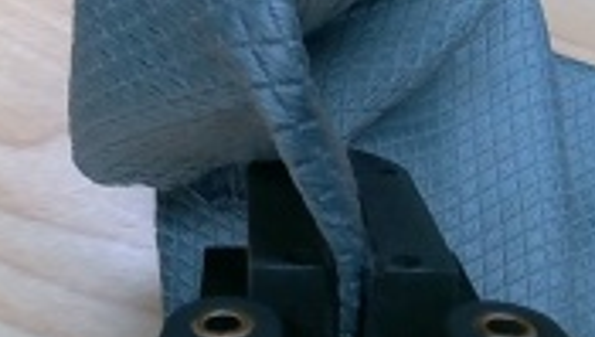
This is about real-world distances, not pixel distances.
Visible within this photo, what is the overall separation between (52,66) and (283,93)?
0.11 metres

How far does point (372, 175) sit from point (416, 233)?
17 millimetres

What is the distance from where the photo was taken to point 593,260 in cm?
13.7

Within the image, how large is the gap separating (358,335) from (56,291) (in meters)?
0.08

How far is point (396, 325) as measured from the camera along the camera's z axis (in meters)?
0.08

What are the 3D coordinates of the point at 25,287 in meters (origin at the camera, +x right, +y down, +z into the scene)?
(-0.052, 0.023, 0.139)

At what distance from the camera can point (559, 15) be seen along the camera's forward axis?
7.36 inches

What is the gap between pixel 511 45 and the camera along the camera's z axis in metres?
0.12

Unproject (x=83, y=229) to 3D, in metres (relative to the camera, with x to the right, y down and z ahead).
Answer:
(-0.043, 0.012, 0.147)

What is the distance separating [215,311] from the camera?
7.4cm

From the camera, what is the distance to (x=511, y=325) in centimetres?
7.4

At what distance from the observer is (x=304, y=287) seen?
3.11 inches

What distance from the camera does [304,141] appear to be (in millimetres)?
80

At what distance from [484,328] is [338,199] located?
2.1 cm

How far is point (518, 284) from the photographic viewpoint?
4.53 inches

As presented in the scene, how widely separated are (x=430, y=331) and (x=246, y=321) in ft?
0.07

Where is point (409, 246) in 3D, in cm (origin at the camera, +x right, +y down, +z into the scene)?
(1.2, 0.9, 8.2)
